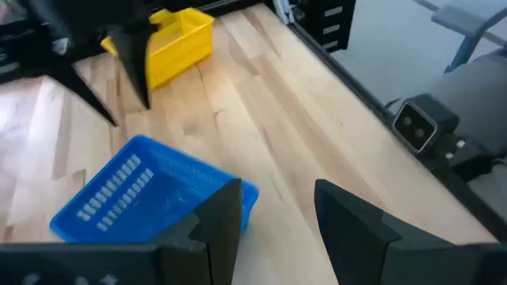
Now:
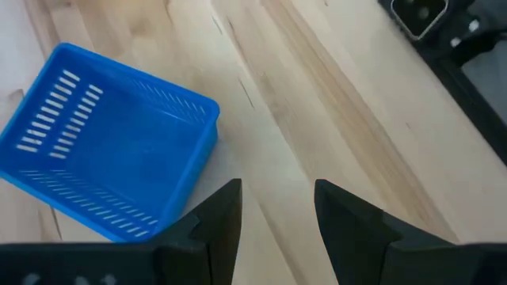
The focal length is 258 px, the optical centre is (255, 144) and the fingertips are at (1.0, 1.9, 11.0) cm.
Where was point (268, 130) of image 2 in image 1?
[296, 220]
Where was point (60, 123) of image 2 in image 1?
[114, 198]
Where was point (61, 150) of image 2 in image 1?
[106, 222]
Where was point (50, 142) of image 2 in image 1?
[101, 213]
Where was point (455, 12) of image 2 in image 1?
[443, 133]
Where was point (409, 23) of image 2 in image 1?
[410, 139]
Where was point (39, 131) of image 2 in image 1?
[97, 203]
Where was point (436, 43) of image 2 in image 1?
[433, 156]
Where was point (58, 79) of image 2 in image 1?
[126, 160]
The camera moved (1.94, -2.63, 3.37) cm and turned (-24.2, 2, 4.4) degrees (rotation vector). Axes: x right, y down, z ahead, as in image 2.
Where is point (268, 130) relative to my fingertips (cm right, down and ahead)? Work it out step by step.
Same point in image 1: (296, 220)
Lens distortion: small
With the camera's turn undone = (296, 220) rotated by (24.2, -2, -4.4) degrees = (287, 106)
Parallax in y = 106 - 130 = -24 px
Pixels from centre = 106 - 144 = -38 px
Depth = (focal length * move down - pixels from centre * move ahead) / parallax = (258 * (-2.63) - (-38) * 3.37) / (-24) = (-678.54 - (-128.06)) / (-24) = -550.48 / (-24) = 22.9 cm
Right of the camera = (x - centre x) * depth / focal length = (268 - 255) * 22.9 / 258 = 1.2 cm
Down from the camera = (y - centre y) * depth / focal length = (130 - 144) * 22.9 / 258 = -1.2 cm
From the fingertips = (right, down, depth) - fingertips = (1.2, -1.2, 22.9) - (1.0, 1.9, 11.0) = (0.2, -3.1, 11.9) cm
Would closing now pinch that exact spot? no
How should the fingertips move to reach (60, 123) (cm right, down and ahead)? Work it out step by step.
Same point in image 1: (114, 198)
Lens distortion: small
With the camera's turn undone = (114, 198) rotated by (24.2, -2, -4.4) degrees = (103, 99)
Parallax in x = 103 - 60 = 43 px
Pixels from centre = 103 - 255 = -152 px
Depth = (focal length * move right - pixels from centre * move ahead) / parallax = (258 * 1.94 - (-152) * 3.37) / 43 = (500.52 - (-512.24)) / 43 = 1012.76 / 43 = 23.6 cm
Right of the camera: about -18.2 cm
Down from the camera: about -1.9 cm
From the fingertips = (right, down, depth) - fingertips = (-18.2, -1.9, 23.6) - (1.0, 1.9, 11.0) = (-19.2, -3.8, 12.6) cm
Would closing now pinch that exact spot? no
